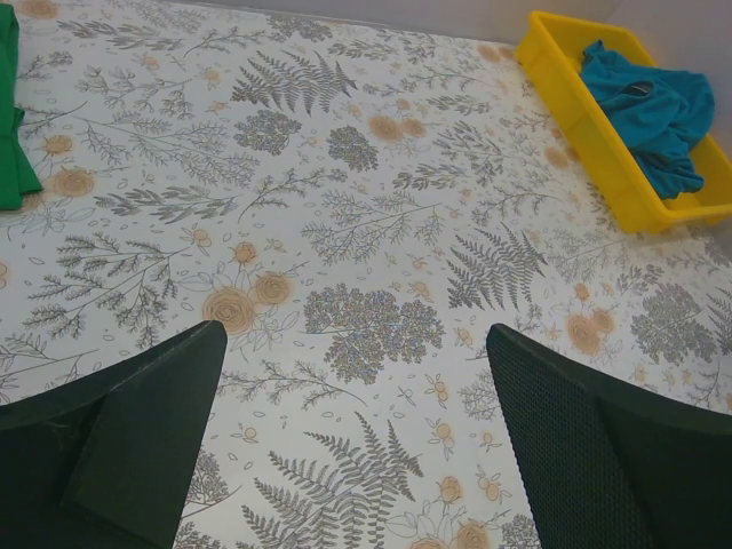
(1) how far sideways is the green fabric located at (18,180) from the tool tip
Give it in cm.
Solution: left 24.9
(2) Along the approach axis only, how far from the fingertips to the green fabric located at (18,180) in cm? Digits only.
Solution: 18.2
